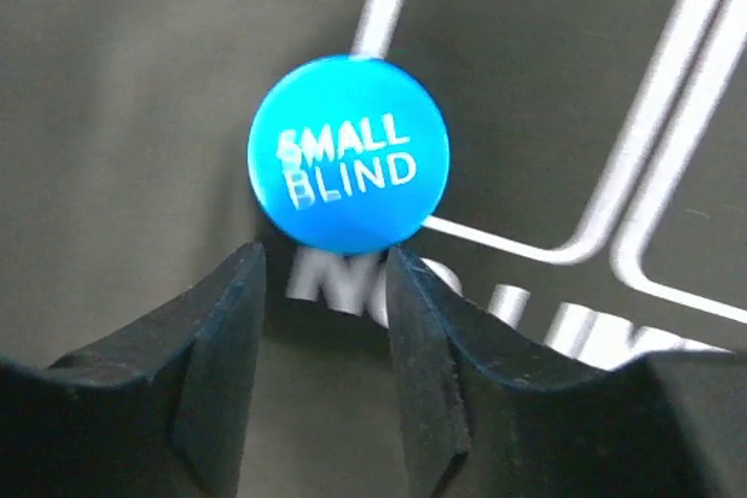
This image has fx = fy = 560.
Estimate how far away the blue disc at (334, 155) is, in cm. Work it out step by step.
True span ≈ 4.6 cm
Opposite edges: (248, 155), (448, 155)
Apparent span = 448 − 248 = 200 px
Distance = focal length × true span / apparent span = 560 × 4.6 / 200 = 12.9 cm
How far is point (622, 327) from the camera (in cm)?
15.0
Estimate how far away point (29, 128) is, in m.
0.149
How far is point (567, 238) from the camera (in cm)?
14.4
